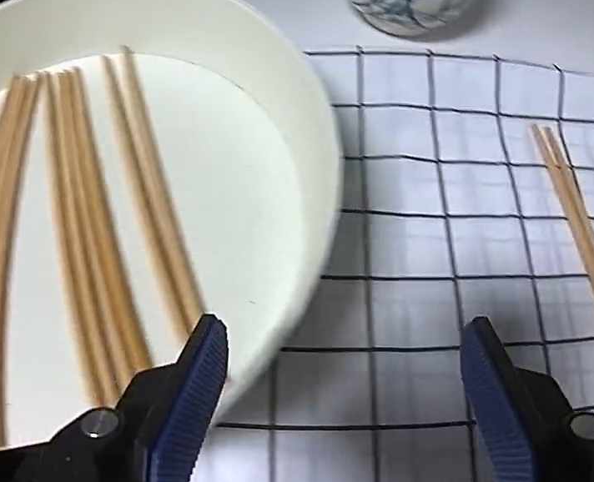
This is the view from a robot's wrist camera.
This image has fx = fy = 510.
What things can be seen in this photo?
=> sticks, a container, a cloth, a patterned object, gripper fingers
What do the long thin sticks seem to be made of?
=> wood or bamboo
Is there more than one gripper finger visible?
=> Yes, two gripper fingers are visible.
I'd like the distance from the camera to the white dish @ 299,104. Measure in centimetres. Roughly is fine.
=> approx. 25 cm
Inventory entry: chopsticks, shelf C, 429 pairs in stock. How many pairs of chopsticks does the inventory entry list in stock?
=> The entry lists 429 pairs in stock.
